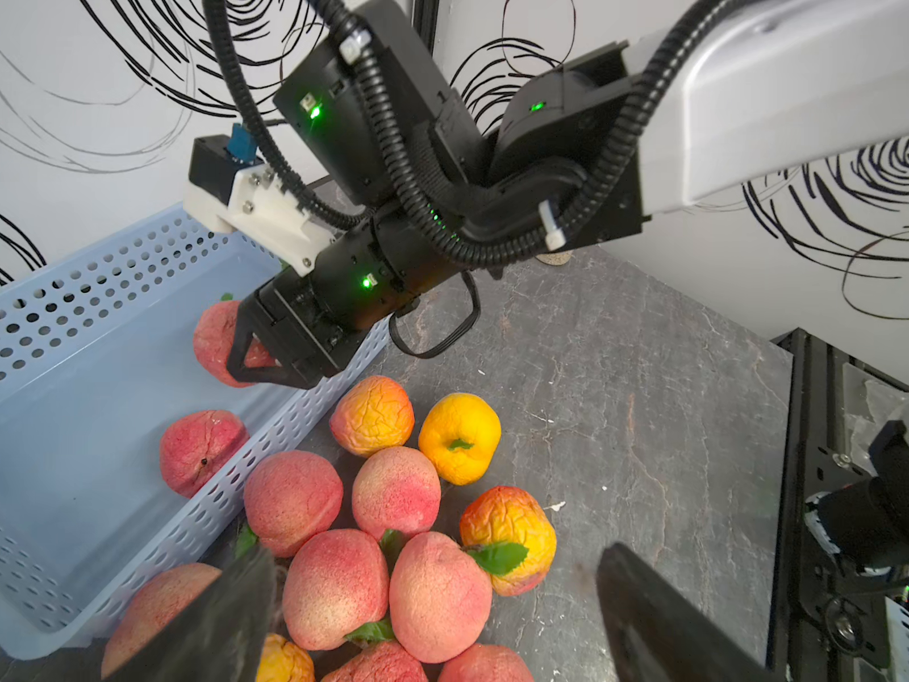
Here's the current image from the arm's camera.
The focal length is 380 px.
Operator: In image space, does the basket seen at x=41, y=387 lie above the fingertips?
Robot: yes
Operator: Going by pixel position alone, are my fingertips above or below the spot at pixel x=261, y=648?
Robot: above
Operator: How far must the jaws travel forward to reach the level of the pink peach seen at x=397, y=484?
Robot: around 0.142 m
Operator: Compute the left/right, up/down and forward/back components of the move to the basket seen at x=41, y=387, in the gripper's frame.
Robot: left 0.353 m, down 0.099 m, forward 0.228 m
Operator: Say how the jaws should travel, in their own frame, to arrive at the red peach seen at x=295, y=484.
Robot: left 0.098 m, down 0.117 m, forward 0.137 m
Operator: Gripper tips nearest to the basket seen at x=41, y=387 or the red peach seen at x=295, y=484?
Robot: the red peach
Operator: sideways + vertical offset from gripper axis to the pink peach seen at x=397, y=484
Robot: left 0.026 m, down 0.122 m
